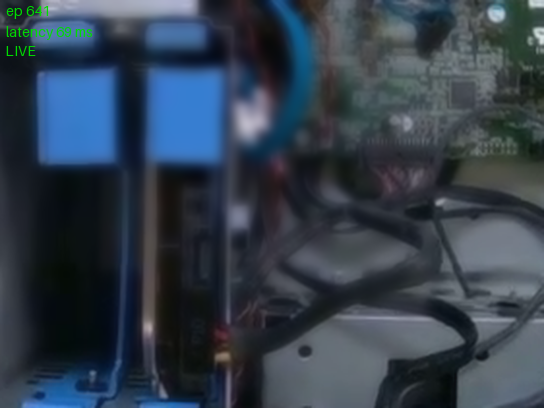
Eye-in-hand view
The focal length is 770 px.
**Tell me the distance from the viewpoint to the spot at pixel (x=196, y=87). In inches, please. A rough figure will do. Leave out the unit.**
8

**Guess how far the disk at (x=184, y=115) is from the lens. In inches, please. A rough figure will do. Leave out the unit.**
8

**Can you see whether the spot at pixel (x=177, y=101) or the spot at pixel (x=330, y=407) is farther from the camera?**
spot at pixel (x=330, y=407)

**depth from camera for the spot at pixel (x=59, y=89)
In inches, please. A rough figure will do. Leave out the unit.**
8

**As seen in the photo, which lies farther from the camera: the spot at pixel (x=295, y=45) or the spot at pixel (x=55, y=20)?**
spot at pixel (x=295, y=45)

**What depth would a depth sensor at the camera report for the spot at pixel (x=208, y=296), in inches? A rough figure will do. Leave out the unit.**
8

